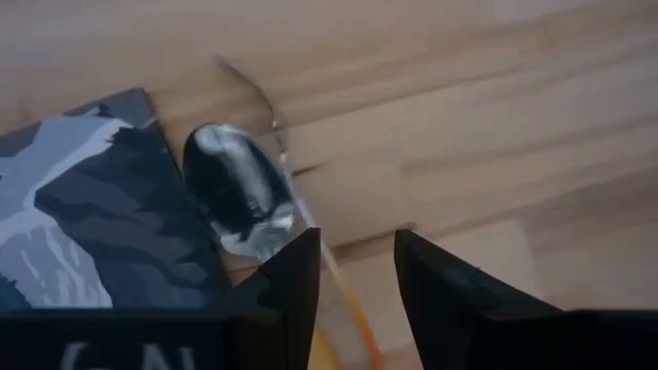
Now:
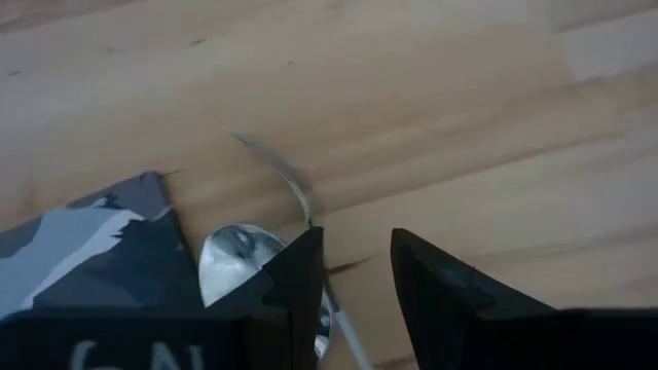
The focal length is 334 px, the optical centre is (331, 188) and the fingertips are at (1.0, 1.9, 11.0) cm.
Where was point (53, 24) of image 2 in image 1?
out of view
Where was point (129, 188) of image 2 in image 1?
[119, 101]
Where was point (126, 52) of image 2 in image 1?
out of view
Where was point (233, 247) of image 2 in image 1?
[211, 142]
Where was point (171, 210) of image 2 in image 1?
[156, 120]
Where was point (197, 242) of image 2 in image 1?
[179, 145]
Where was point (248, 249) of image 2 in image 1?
[223, 144]
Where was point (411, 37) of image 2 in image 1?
out of view
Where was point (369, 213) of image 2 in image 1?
[326, 127]
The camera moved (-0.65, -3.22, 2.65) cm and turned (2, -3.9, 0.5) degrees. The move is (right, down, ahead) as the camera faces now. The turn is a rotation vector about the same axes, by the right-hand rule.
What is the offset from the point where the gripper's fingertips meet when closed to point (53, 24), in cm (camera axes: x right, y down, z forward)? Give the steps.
In image 1: out of view, so can't triangulate
Depth by eye ~ 13.6 cm
Right of the camera = (x - centre x) * depth / focal length = (53 - 331) * 13.6 / 334 = -11.3 cm
Down from the camera = (y - centre y) * depth / focal length = (24 - 188) * 13.6 / 334 = -6.7 cm
From the fingertips = (right, down, depth) - fingertips = (-11.3, -6.7, 13.6) - (1.0, 1.9, 11.0) = (-12.3, -8.6, 2.6) cm
Is that point where the fingertips would close? no
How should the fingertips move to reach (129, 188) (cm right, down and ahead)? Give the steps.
In image 1: (119, 101)
Lens distortion: small
Corrected for the turn = (119, 101) rotated by (-2, 3.9, -0.5) degrees = (151, 118)
Disparity in y = 118 - 188 = -70 px
Pixels from centre = 118 - 188 = -70 px
Depth = (focal length * move down - pixels from centre * move ahead) / disparity = (334 * (-3.22) - (-70) * 2.65) / (-70) = (-1075.48 - (-185.5)) / (-70) = -889.98 / (-70) = 12.7 cm
Right of the camera = (x - centre x) * depth / focal length = (129 - 331) * 12.7 / 334 = -7.7 cm
Down from the camera = (y - centre y) * depth / focal length = (188 - 188) * 12.7 / 334 = 0.0 cm
From the fingertips = (right, down, depth) - fingertips = (-7.7, 0.0, 12.7) - (1.0, 1.9, 11.0) = (-8.7, -1.9, 1.7) cm
Is that point where the fingertips would close? no
